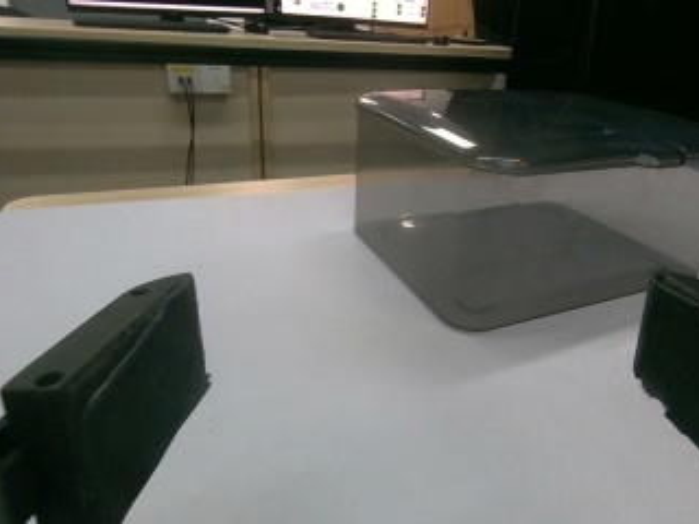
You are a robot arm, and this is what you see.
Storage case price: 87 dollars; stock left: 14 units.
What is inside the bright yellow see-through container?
It's smoky grey, not yellow, and looks empty.
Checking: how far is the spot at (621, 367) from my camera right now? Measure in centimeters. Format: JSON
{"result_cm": 24.5}
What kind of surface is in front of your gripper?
A plain white tabletop.
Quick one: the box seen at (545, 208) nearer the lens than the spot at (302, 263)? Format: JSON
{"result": true}
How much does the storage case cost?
The storage case costs 87 dollars.
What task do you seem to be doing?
Possibly reaching for the clear grey container; the gripper is open and empty.
